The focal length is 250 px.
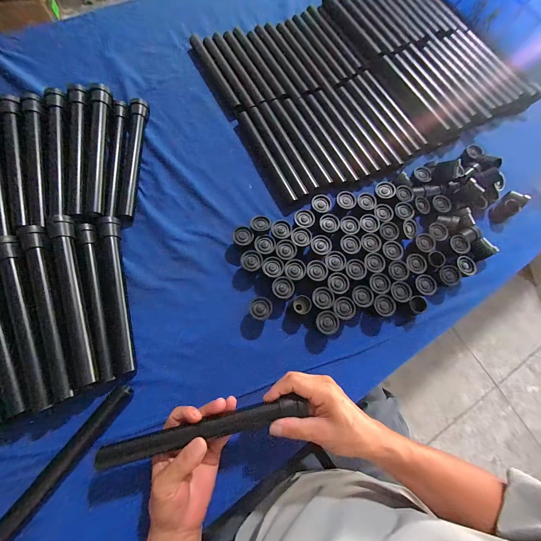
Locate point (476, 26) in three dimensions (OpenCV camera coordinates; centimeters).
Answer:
(49.2, -58.3, 58.9)

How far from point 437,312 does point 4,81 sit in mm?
915

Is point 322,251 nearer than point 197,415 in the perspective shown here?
No

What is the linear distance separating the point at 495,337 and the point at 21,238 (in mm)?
1570

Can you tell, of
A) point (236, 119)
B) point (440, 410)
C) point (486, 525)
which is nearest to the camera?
point (486, 525)

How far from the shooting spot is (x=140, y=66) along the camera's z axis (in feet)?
1.727

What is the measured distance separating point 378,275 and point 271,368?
23.1 cm

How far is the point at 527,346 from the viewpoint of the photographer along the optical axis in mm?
1089

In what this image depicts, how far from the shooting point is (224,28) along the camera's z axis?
55.5 centimetres

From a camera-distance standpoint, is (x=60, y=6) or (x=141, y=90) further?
(x=60, y=6)

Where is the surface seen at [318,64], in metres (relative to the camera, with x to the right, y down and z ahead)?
(0.107, -0.457, 0.547)

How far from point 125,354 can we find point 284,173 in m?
0.400

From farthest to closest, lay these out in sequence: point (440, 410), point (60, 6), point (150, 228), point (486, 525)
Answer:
point (60, 6), point (440, 410), point (150, 228), point (486, 525)

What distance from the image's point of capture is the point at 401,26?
0.562m

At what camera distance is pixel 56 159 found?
0.405 m

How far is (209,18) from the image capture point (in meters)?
0.566

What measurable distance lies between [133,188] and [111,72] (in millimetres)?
295

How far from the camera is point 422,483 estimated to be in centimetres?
29.9

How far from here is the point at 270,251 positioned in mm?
406

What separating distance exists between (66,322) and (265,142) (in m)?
0.441

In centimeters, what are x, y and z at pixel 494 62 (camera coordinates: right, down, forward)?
(50.0, -46.5, 55.1)

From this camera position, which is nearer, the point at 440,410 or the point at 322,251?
the point at 322,251

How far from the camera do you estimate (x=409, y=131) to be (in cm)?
50.8
